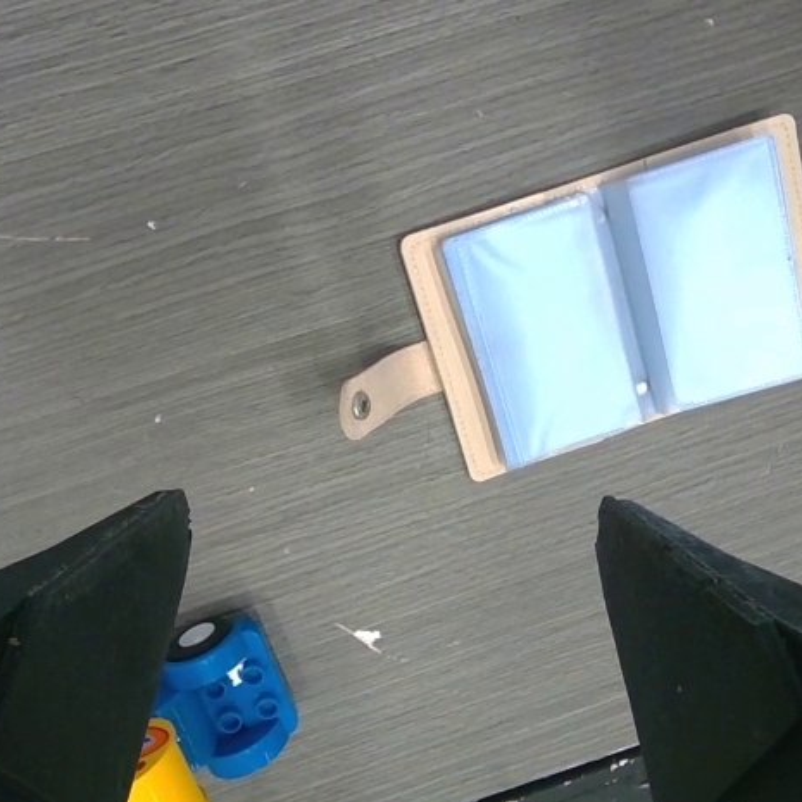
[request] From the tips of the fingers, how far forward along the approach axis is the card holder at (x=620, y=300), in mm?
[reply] 142 mm
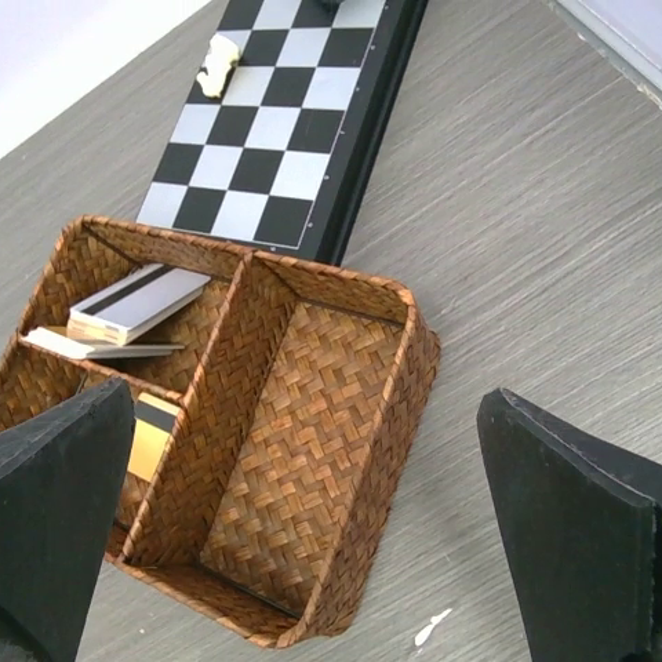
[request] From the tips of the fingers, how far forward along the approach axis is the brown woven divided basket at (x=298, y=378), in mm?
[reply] 148 mm
